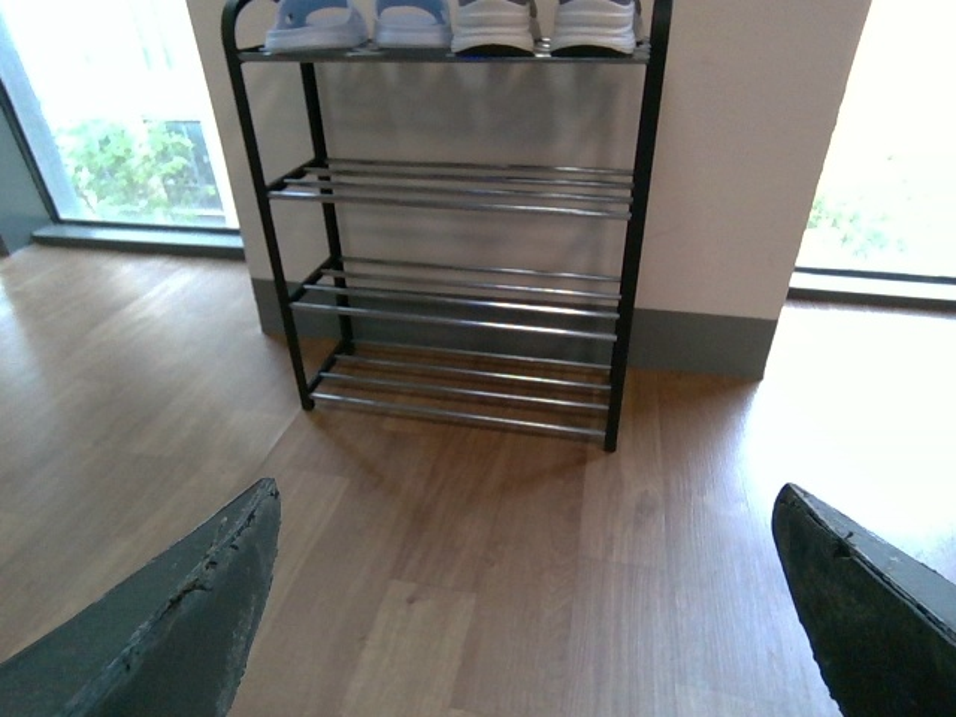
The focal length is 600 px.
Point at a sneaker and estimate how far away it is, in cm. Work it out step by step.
Pixel: (306, 23)
Edge pixels: (274, 26), (365, 26)
Size in pixels = 365 - 274 = 91 px
Real size ≈ 10.5 cm
Depth = focal length × real size / size in pixels = 600 × 10.5 / 91 = 69.2 cm
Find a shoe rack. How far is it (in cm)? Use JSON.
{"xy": [413, 381], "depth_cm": 104.3}
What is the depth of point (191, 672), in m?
0.073
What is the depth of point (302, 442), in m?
0.915
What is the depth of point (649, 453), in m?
0.868
